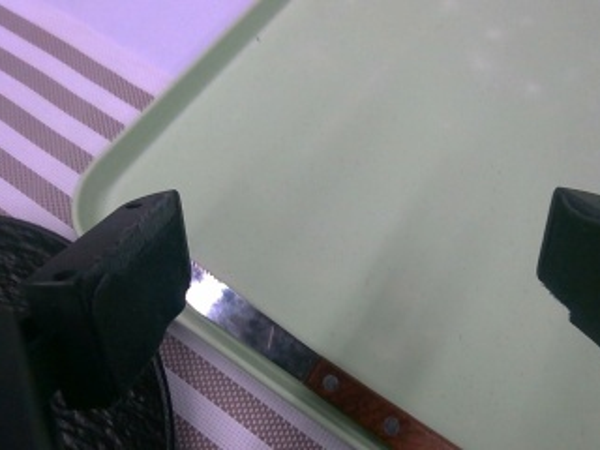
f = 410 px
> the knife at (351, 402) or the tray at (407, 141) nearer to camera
the knife
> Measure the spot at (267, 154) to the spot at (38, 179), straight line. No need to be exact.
~11 centimetres
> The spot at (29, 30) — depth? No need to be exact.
~25 centimetres
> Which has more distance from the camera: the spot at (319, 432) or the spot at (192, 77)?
the spot at (192, 77)
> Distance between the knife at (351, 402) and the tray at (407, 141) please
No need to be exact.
~13 centimetres
